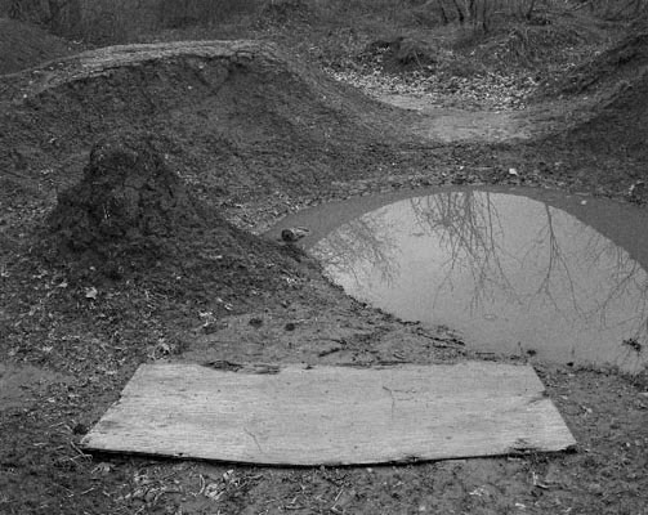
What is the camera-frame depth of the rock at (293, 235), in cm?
639.1
